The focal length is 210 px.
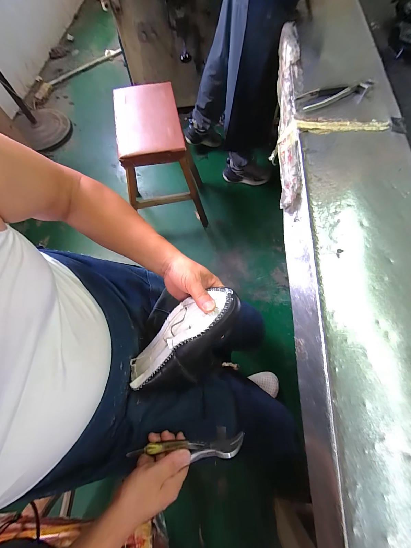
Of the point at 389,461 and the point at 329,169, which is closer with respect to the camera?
the point at 389,461

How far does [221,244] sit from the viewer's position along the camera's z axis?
1131 mm

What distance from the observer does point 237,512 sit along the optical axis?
2.456ft

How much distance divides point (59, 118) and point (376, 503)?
210.8 cm

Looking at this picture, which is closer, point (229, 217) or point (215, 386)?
point (215, 386)

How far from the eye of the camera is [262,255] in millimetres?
1093

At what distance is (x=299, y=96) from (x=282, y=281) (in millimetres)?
725

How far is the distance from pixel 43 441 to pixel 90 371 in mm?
77

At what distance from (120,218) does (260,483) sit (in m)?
1.00

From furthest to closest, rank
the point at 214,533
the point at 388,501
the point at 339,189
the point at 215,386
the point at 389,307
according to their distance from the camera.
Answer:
the point at 214,533, the point at 215,386, the point at 339,189, the point at 389,307, the point at 388,501

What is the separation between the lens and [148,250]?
357 mm

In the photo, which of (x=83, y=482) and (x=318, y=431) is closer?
(x=318, y=431)

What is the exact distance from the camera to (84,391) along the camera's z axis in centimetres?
27.2

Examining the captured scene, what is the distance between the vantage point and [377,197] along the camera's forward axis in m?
0.39

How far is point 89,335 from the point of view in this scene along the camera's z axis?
28.6 cm

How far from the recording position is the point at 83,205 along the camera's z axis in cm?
33.4

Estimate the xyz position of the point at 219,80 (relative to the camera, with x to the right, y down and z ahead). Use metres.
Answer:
(0.060, -0.861, 0.933)

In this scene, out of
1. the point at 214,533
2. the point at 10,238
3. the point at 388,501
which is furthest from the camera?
the point at 214,533

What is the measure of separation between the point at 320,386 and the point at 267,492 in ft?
2.54

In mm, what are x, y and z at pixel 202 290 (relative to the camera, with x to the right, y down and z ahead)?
(-4, 25, 318)

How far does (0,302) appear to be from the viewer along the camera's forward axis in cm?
19.3

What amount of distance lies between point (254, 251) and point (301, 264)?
76.2 centimetres

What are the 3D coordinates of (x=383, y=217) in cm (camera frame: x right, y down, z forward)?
(31.1, -9.9, 36.8)
